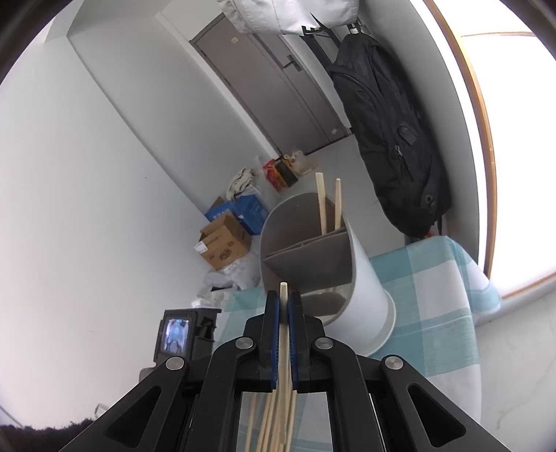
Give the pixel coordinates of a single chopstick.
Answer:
(284, 314)

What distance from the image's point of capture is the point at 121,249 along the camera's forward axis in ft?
3.077

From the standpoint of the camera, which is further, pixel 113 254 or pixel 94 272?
pixel 113 254

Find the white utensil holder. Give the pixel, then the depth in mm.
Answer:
(362,278), 180 mm

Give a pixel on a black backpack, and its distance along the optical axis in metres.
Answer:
(391,131), 0.325 metres

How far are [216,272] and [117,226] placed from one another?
0.633 m

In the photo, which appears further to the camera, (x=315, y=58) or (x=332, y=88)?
(x=332, y=88)

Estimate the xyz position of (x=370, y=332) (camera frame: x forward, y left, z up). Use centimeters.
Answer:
(20.2, -9.6, -11.1)

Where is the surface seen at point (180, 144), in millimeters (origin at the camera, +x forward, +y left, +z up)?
(1506, 731, 617)

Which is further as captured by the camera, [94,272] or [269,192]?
[269,192]

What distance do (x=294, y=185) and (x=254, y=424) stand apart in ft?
6.188

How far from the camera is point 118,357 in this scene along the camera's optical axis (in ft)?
2.375

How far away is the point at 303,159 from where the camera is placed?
6.729ft

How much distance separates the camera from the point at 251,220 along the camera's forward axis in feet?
4.750

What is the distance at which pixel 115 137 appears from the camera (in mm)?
1032

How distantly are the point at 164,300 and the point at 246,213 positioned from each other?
0.726 m

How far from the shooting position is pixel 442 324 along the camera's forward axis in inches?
7.32

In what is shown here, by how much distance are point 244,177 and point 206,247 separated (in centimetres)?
57.1

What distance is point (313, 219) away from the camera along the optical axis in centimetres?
24.2

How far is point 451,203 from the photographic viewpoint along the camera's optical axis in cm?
39.9
